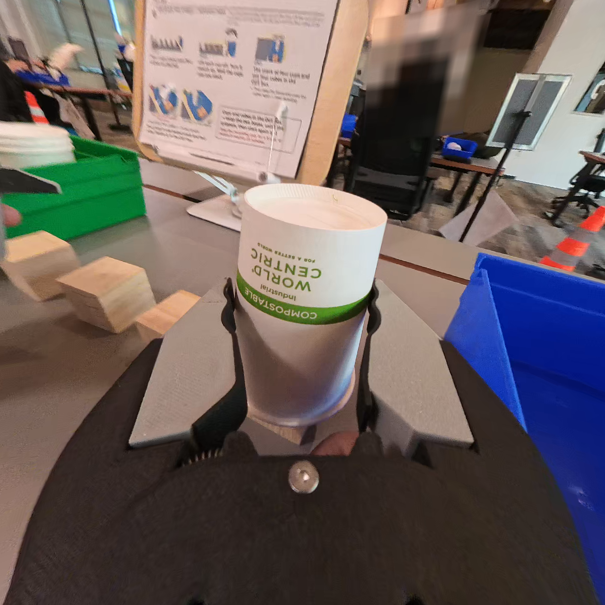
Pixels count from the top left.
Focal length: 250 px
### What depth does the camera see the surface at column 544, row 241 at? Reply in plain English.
Looking through the camera, the surface at column 544, row 241 is about 273.7 centimeters away.

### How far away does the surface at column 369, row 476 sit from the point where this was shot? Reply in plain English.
In camera coordinates, the surface at column 369, row 476 has a depth of 5.0 centimeters.

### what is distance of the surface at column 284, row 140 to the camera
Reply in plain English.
Seen from the camera, the surface at column 284, row 140 lies at a depth of 33.3 centimeters.

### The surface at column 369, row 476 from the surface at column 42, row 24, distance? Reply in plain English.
A string stretched from the surface at column 369, row 476 to the surface at column 42, row 24 would measure 803.1 centimeters.

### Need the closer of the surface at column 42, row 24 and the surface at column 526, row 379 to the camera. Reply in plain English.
In this photo, of the surface at column 42, row 24 and the surface at column 526, row 379, the one closer to the camera is the surface at column 526, row 379.

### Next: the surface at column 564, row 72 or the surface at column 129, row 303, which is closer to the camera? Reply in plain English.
Between the surface at column 564, row 72 and the surface at column 129, row 303, the one more in the foreground is the surface at column 129, row 303.

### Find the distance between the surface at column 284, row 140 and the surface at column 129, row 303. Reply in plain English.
Measured in 3D, the distance from the surface at column 284, row 140 to the surface at column 129, row 303 is 27.3 centimeters.

